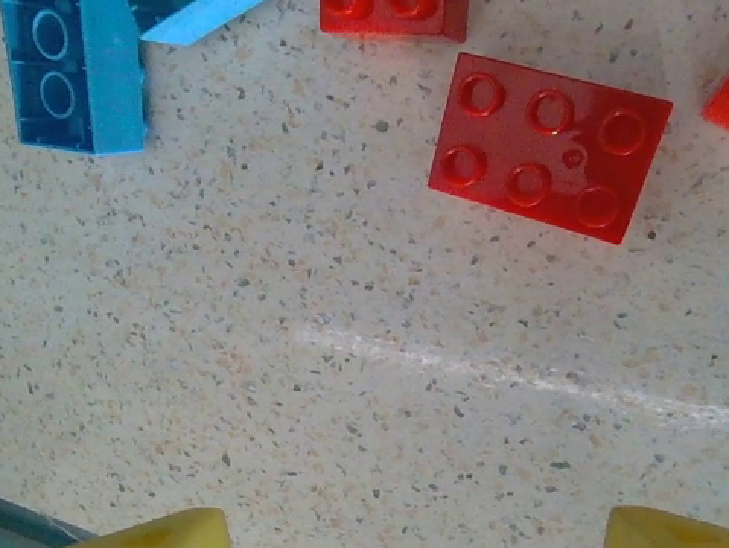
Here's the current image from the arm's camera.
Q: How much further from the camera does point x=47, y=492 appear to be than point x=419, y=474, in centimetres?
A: 8.7 centimetres
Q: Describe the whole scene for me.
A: Red and blue toy building bricks lie on a pale speckled surface, mostly towards the top of the view, with some cut off by the edges. A whitish streak runs across the lower right of the surface. Two yellow gripper fingertips show at the bottom corners.
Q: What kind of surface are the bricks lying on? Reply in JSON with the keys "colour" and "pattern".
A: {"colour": "off-white", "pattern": "speckled"}
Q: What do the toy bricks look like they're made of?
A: Shiny hard plastic
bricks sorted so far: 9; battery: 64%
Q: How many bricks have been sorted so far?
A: 9 bricks
